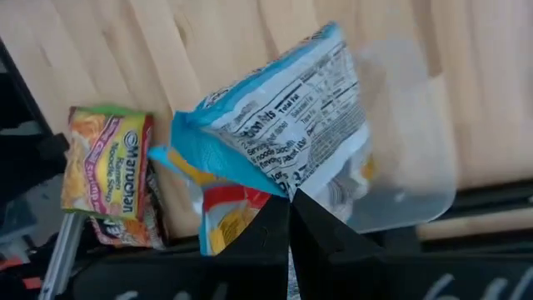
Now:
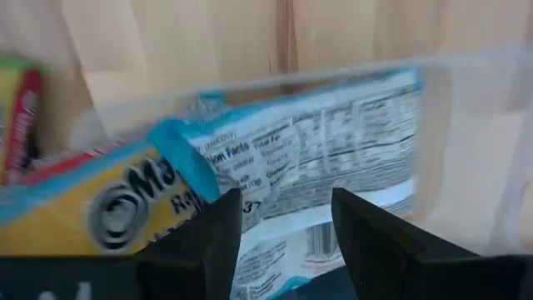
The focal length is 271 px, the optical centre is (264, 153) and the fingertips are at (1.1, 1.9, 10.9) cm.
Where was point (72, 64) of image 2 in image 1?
[165, 105]
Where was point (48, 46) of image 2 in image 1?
[153, 98]
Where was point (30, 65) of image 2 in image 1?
[147, 113]
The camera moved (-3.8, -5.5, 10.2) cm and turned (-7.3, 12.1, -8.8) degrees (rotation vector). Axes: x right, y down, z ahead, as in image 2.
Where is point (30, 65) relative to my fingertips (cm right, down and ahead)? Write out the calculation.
Match in image 1: (147, 113)
Lens distortion: small
Corrected for the turn = (147, 113) rotated by (7.3, -12.1, 8.8) degrees = (78, 44)
Disparity in x = 78 - 30 = 48 px
Pixels from centre = 78 - 264 = -186 px
Depth = (focal length · move right - pixels from centre · move ahead) / disparity = (271 · (-3.8) - (-186) · 10.2) / 48 = (-1029.8 - (-1897.2)) / 48 = 867.4 / 48 = 18.1 cm
Right of the camera ≈ -15.8 cm
Down from the camera ≈ -5.9 cm
From the fingertips = (right, down, depth) - fingertips = (-15.8, -5.9, 18.1) - (1.1, 1.9, 10.9) = (-16.9, -7.8, 7.2) cm
Would the fingertips close on that exact spot? no
